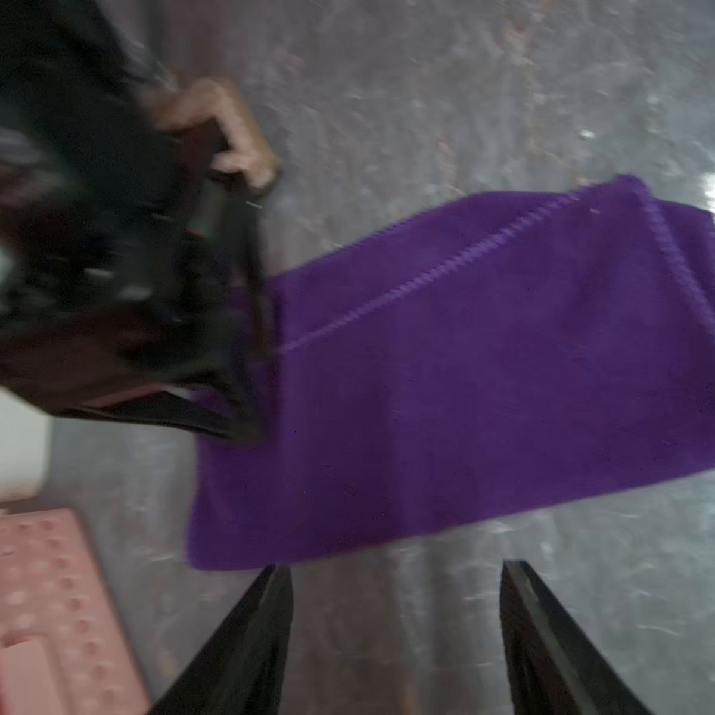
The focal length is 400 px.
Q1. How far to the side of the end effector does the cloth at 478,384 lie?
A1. I need to move sideways to line up with the cloth at 478,384, and the move is 4.1 cm right.

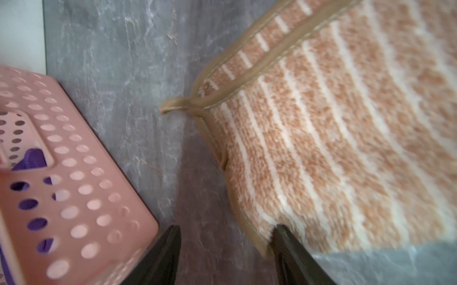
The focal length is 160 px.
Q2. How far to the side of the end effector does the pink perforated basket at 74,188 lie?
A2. I need to move sideways to line up with the pink perforated basket at 74,188, and the move is 11.6 cm left.

